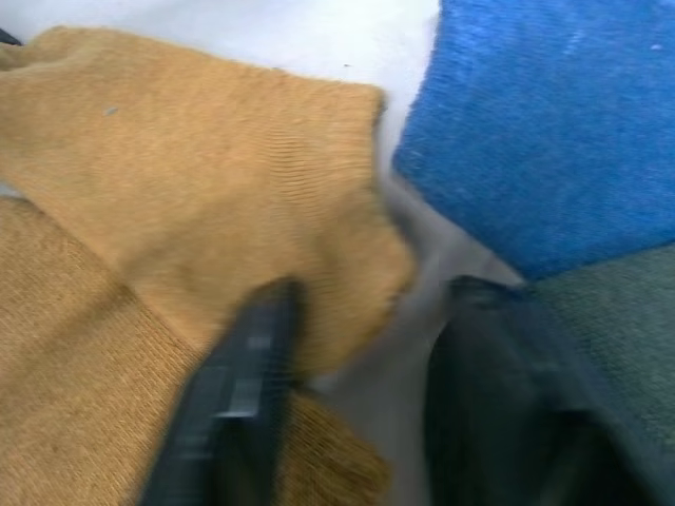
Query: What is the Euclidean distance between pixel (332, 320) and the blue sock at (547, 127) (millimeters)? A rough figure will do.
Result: They're about 67 millimeters apart.
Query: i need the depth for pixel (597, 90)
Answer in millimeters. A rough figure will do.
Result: Pixel (597, 90) sits about 96 millimeters away.
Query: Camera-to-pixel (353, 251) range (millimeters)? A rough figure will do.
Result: Estimated at 96 millimeters.
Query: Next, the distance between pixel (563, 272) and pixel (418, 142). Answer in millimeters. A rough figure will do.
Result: Looks like 46 millimeters.
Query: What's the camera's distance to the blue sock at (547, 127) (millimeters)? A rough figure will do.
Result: About 96 millimeters from the camera.
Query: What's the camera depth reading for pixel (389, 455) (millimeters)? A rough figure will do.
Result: Around 90 millimeters.
